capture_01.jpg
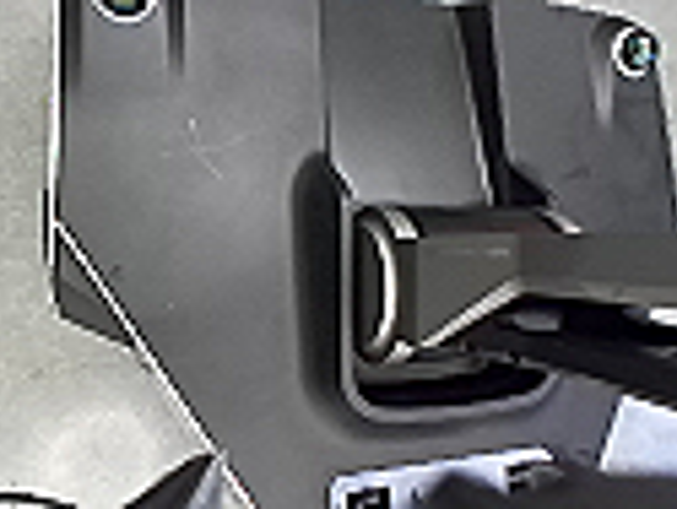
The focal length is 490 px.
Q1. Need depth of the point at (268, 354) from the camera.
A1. approximately 15.5 inches

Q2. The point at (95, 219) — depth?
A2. approximately 14.4 inches

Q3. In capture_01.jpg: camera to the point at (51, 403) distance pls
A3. approximately 25.2 inches

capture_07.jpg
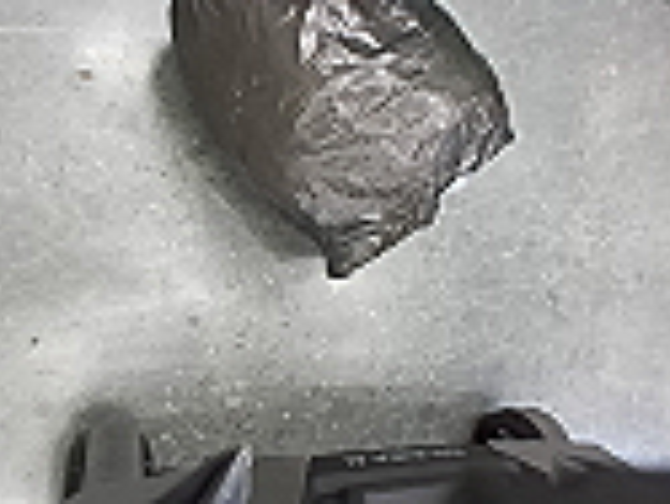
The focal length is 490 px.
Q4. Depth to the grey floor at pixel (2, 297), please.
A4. approximately 19.7 inches

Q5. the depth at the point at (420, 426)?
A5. approximately 29.3 inches

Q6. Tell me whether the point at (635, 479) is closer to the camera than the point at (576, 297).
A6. yes

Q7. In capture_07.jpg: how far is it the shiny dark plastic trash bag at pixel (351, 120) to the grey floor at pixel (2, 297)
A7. approximately 16.0 inches

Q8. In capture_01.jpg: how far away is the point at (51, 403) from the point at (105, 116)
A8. approximately 18.2 inches

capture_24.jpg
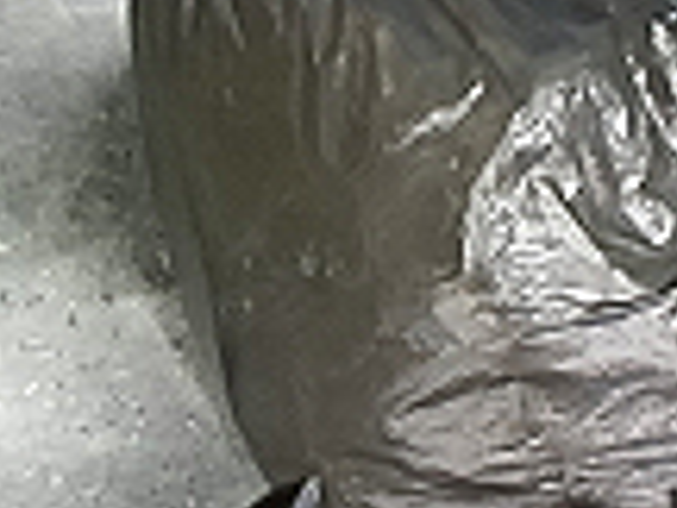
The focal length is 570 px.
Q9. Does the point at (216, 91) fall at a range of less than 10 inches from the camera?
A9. yes

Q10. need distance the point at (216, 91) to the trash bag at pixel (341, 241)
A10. approximately 2.5 inches

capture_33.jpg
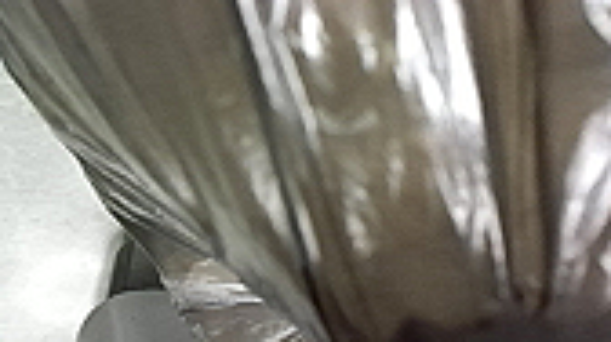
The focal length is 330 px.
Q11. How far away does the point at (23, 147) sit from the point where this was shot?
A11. approximately 15.9 inches

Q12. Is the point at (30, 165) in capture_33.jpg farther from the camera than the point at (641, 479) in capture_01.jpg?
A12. yes

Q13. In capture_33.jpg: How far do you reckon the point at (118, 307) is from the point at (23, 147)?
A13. approximately 9.9 inches

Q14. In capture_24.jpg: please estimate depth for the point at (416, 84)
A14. approximately 6.1 inches

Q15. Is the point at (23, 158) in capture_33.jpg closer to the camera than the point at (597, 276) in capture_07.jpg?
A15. yes

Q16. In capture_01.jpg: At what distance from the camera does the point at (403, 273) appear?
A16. approximately 13.7 inches

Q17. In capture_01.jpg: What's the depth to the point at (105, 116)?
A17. approximately 14.8 inches

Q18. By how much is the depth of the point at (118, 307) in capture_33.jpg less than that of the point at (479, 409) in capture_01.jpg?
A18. 4.8 inches

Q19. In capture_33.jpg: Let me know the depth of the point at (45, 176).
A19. approximately 16.5 inches

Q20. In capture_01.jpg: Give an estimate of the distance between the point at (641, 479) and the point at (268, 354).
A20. approximately 10.4 inches

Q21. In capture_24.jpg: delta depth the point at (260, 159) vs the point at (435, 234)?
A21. approximately 1.1 inches

